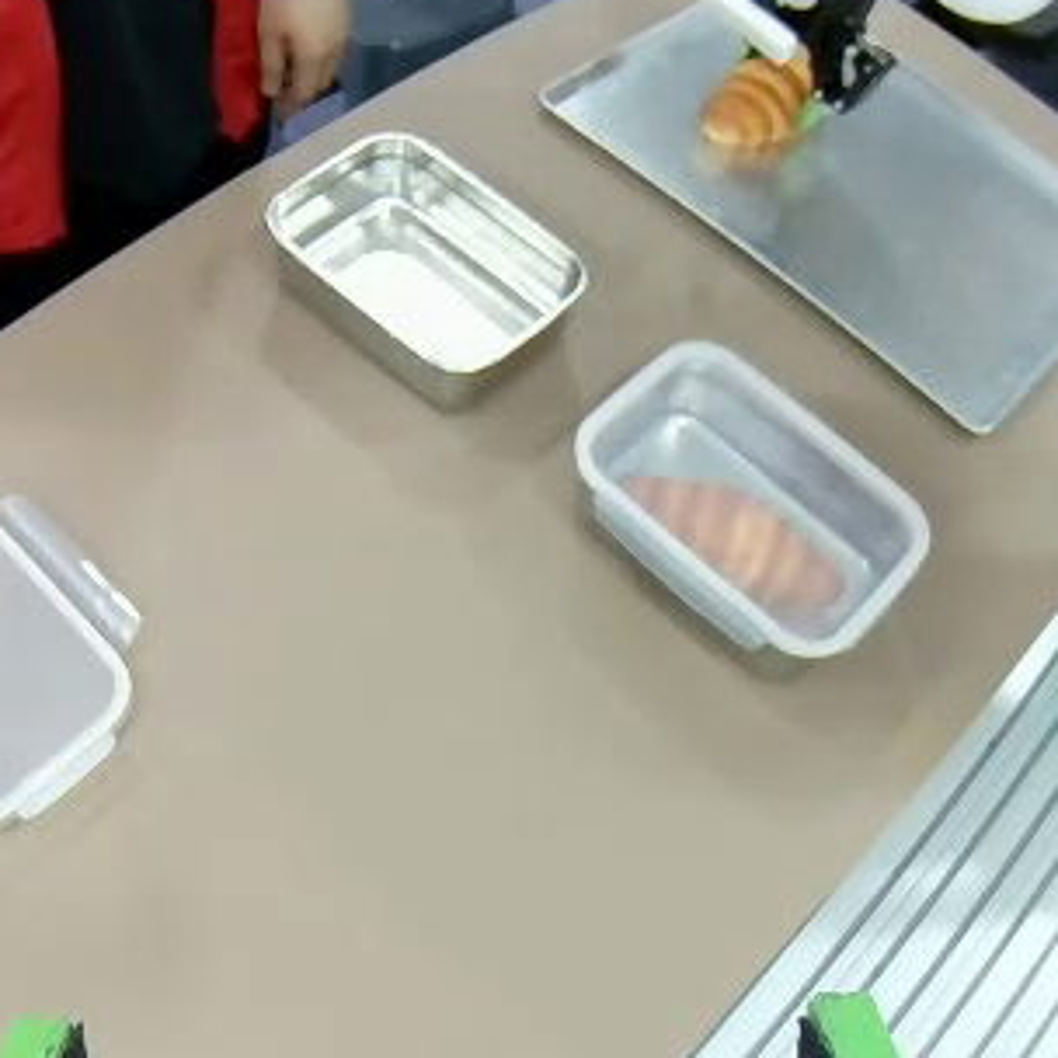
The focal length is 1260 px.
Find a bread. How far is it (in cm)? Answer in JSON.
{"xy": [718, 523], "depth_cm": 73.5}
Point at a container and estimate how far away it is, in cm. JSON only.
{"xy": [395, 238], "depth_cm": 80.6}
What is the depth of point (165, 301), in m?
0.78
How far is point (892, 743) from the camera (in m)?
0.69
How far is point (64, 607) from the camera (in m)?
0.68
